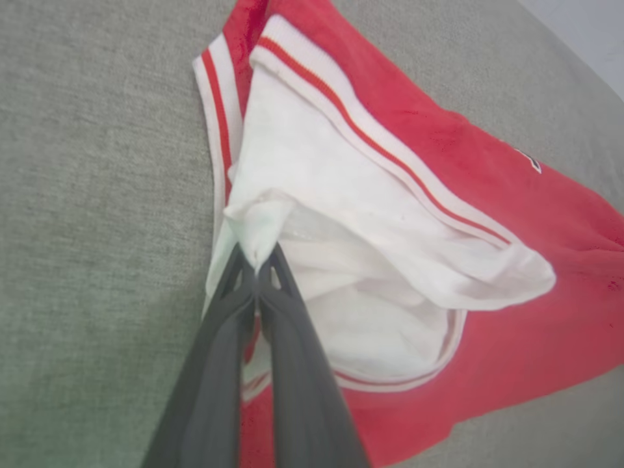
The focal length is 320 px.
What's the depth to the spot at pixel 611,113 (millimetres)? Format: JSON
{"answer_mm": 390}
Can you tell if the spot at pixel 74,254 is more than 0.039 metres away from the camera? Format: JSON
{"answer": true}
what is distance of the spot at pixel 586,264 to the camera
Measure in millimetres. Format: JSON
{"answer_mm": 253}
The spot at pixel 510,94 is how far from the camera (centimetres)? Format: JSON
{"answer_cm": 25.2}
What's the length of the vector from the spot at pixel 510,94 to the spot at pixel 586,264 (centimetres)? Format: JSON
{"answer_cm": 13.9}
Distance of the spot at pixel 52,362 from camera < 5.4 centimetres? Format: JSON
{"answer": false}
